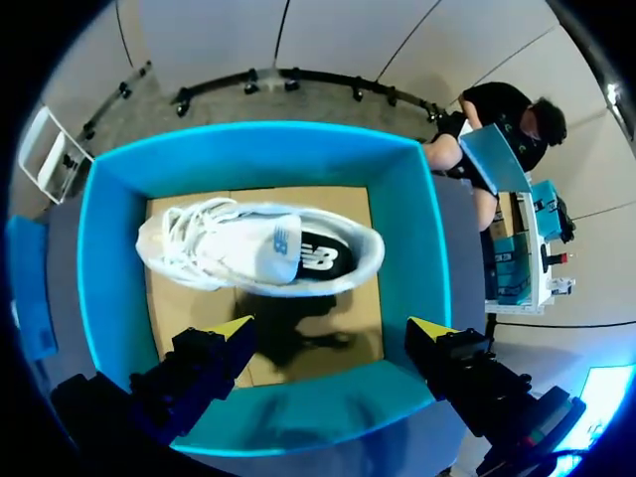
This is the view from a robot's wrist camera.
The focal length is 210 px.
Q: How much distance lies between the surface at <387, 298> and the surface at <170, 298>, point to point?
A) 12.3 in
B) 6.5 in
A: A
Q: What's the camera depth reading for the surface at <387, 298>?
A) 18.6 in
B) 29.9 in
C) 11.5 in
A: C
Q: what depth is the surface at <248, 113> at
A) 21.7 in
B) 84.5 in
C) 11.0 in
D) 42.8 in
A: D
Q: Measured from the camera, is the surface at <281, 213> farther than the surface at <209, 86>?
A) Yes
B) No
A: B
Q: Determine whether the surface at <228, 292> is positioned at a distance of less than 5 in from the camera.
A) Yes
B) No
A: B
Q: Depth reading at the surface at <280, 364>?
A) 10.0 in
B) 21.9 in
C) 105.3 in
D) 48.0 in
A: A
